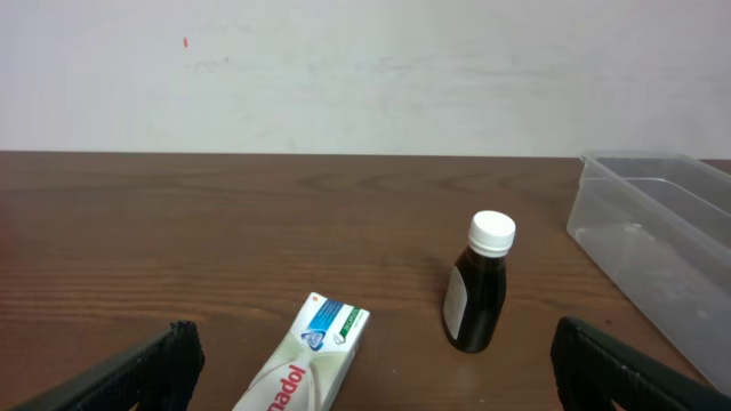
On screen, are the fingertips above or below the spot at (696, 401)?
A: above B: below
A
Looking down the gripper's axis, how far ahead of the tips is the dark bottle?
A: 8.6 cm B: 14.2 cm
B
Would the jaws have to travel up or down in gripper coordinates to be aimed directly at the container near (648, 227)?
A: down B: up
A
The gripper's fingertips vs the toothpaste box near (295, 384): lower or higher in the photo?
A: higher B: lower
A
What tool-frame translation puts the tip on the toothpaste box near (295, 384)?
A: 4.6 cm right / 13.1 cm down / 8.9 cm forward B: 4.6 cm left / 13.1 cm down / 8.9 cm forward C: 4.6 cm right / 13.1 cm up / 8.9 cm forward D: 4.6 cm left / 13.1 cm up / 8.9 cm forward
B
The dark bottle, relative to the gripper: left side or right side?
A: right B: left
A
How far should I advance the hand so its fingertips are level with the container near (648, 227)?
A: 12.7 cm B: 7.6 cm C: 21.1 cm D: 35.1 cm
C
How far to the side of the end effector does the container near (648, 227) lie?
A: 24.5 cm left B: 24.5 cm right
B
